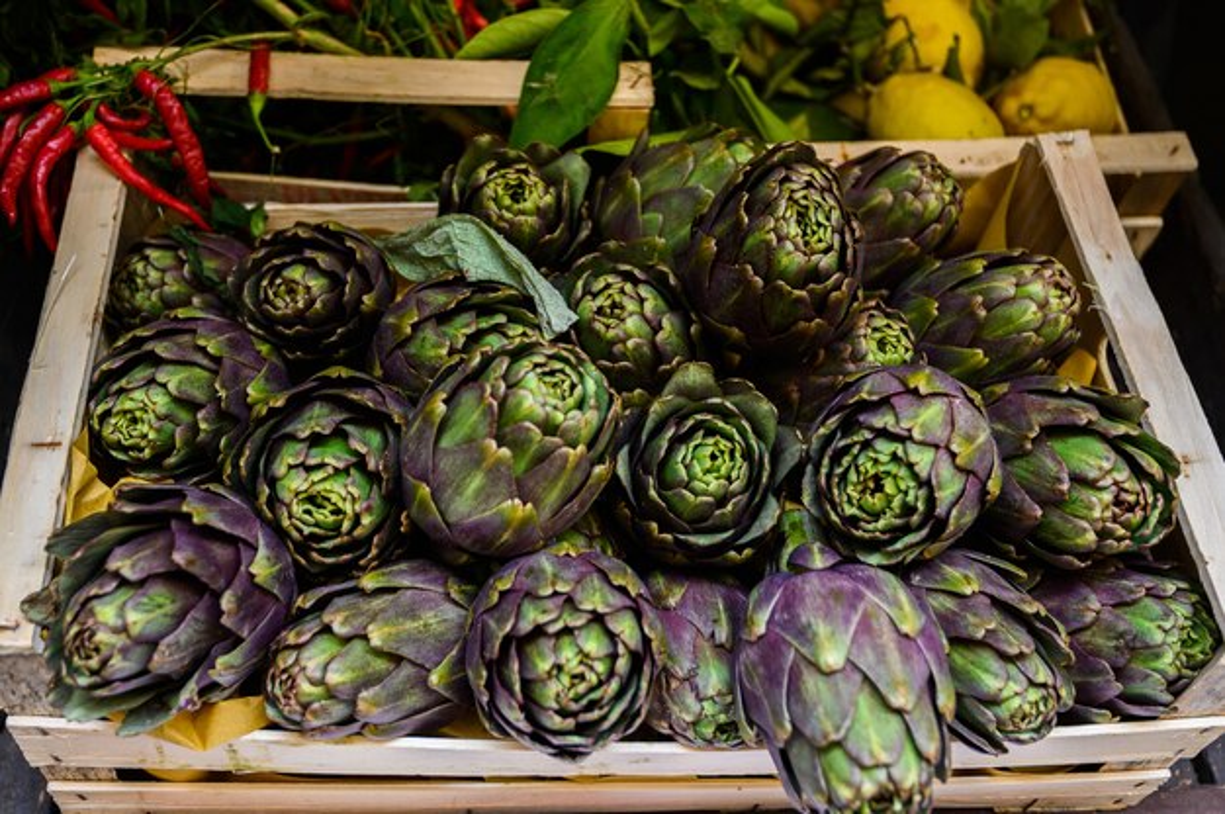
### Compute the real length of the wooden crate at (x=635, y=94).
around 58.3 centimetres

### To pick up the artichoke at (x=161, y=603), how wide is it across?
around 9.6 centimetres

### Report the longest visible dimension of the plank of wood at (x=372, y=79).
around 29.5 centimetres

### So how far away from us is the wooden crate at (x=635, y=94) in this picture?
around 98.8 centimetres

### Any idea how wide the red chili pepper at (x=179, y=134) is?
around 1.2 centimetres

